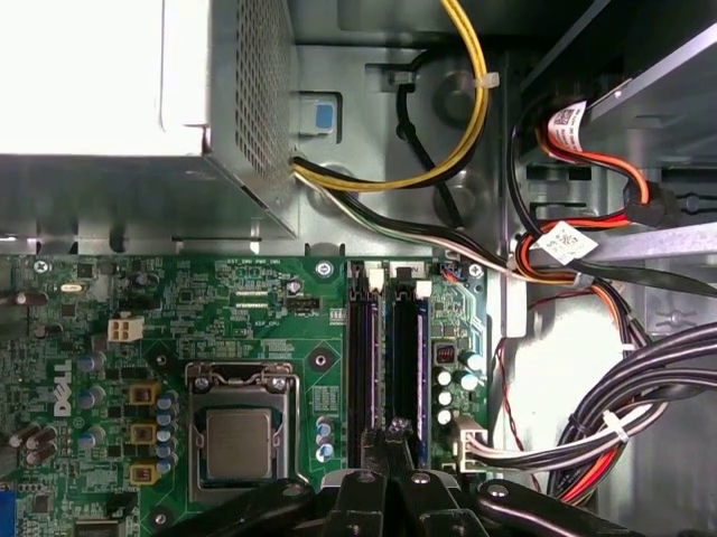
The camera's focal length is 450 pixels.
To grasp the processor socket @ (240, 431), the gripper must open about 0.030 m.
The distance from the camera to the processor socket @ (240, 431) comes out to 0.203 m.
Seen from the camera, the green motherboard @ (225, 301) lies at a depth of 0.211 m.
